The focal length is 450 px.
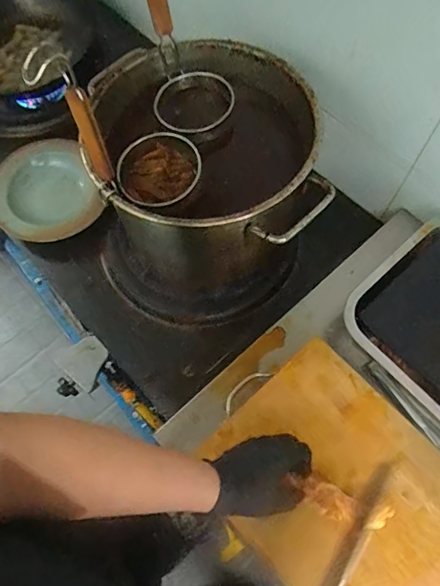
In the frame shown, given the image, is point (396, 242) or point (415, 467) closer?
point (415, 467)

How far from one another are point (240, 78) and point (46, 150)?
0.373 metres

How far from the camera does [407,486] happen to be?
572 millimetres

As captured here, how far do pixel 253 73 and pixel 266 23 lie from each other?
32.6 centimetres

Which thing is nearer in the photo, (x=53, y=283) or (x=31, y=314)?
(x=53, y=283)

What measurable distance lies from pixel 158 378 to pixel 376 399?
357 millimetres

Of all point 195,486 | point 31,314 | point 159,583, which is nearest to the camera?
point 159,583

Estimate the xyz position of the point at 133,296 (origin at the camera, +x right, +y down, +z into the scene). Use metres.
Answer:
(-0.149, 0.006, 0.783)

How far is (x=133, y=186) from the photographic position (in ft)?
2.056

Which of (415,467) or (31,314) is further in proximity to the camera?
(31,314)

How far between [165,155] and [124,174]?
63 millimetres

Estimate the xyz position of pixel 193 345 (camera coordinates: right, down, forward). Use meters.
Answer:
(-0.045, 0.090, 0.774)

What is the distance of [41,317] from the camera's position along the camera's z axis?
4.696ft

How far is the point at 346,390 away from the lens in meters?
0.619

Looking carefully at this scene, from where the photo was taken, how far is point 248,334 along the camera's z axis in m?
0.781

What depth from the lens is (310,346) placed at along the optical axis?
2.070 ft

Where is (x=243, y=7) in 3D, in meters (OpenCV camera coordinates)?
(0.044, -0.548, 0.867)

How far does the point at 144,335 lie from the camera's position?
785mm

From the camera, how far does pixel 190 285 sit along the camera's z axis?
0.762m

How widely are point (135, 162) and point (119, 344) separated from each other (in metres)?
0.325

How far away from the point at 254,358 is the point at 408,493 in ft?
0.850

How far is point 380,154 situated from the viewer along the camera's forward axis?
3.584 feet

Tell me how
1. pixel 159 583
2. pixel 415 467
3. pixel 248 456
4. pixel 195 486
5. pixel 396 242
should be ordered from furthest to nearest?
pixel 396 242
pixel 415 467
pixel 248 456
pixel 195 486
pixel 159 583
